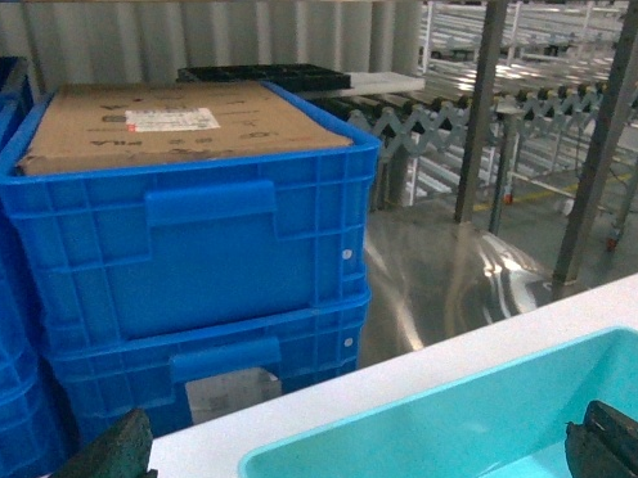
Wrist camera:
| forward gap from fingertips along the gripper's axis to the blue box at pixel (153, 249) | 32.3 cm. |
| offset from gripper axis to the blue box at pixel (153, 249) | Left by 14.8 cm, down by 11.6 cm. |
